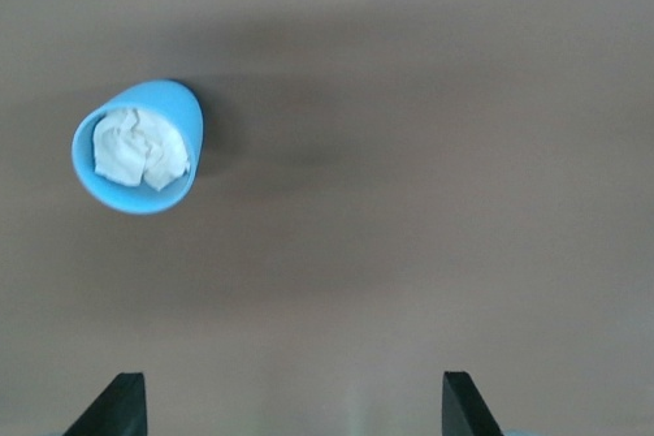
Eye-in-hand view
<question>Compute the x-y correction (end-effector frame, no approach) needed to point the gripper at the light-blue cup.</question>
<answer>It needs 104 mm to the left and 112 mm up.</answer>
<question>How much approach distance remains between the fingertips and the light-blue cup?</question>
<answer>The light-blue cup: 208 mm.</answer>
